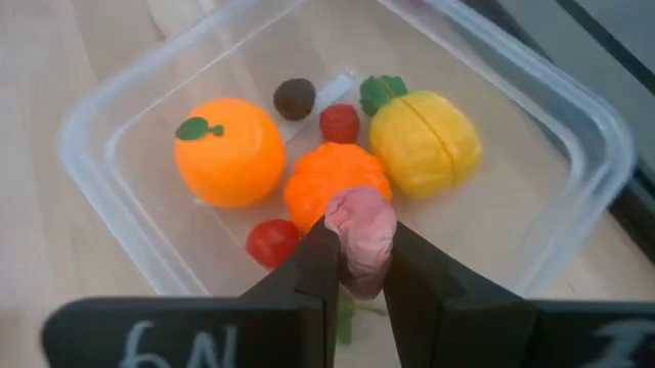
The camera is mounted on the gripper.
Q: Could you work out how the fruit near 228,141 must move to reach the tupperware near 510,223, in terms of the camera's left/right, up/down and forward/back? Round it.
A: Right 6 inches; down 2 inches; forward 2 inches.
Q: If the fingers spread to 1 inch, is the fruit near 228,141 too wide for them?
A: Yes.
